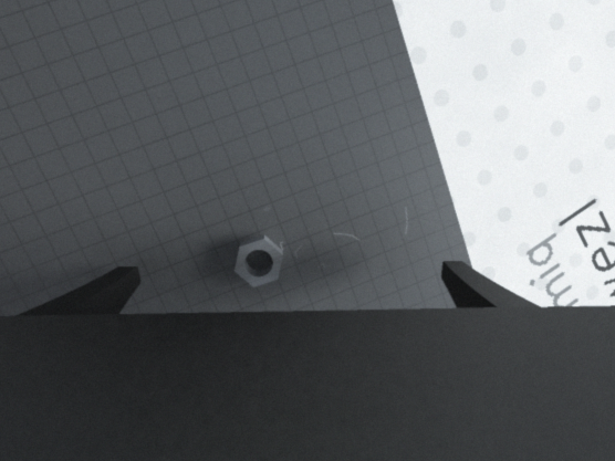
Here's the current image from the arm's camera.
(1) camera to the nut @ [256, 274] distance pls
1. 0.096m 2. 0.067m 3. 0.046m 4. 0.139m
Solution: 4.
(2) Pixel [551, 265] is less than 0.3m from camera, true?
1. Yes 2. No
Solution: 1.
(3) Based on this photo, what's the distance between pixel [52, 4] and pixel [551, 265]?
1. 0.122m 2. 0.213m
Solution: 2.
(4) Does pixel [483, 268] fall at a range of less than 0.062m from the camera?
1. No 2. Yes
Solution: 1.
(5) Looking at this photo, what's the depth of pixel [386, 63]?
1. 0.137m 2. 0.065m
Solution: 1.
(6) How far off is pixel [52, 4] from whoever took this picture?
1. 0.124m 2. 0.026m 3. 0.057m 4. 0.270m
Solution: 1.
